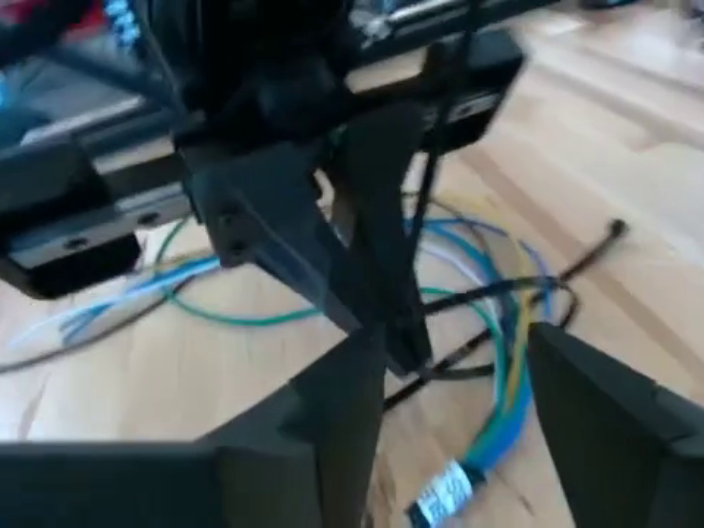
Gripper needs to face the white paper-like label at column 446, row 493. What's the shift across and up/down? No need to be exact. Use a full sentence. To line the gripper up with the white paper-like label at column 446, row 493, it should move 0 in left and 3 in down.
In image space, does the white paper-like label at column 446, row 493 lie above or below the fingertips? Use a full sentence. The white paper-like label at column 446, row 493 appears below the fingertips in the photo.
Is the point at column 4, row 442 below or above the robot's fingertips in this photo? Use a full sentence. In the photo, the point at column 4, row 442 is below the robot's fingertips.
